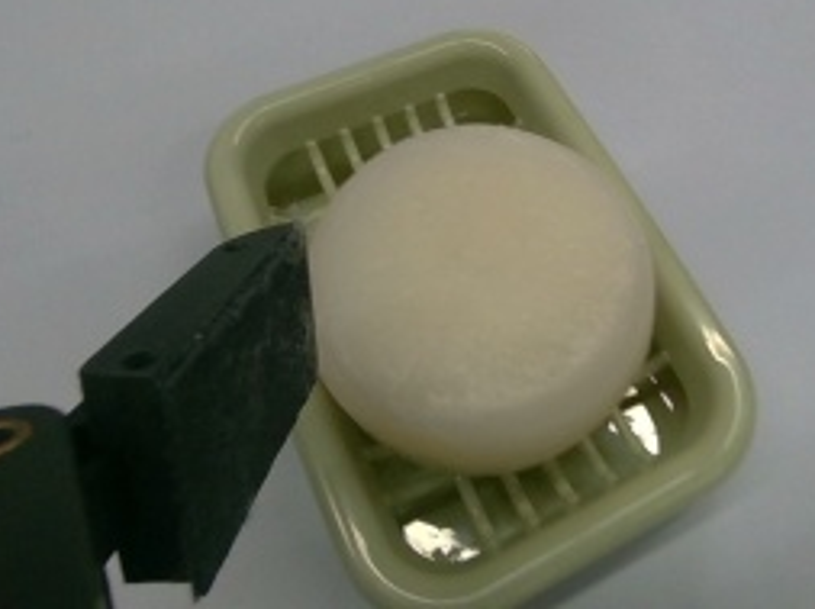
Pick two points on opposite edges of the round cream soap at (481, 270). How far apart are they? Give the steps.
Actual size ≈ 6.5 cm
Opposite edges: (469, 128), (500, 472)
Size in pixels = sqrt((500 - 469)^2 + (472 - 128)^2) = 345 px
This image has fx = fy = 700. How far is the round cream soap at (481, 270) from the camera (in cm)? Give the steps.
Distance = focal length * actual size / size in pixels = 700 * 6.5 / 345 = 13.2 cm
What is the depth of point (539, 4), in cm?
22.9
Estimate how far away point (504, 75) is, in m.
0.18
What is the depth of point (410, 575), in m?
0.12
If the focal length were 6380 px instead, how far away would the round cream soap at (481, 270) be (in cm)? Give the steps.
Distance = focal length * actual size / size in pixels = 6380 * 6.5 / 345 = 120.2 cm
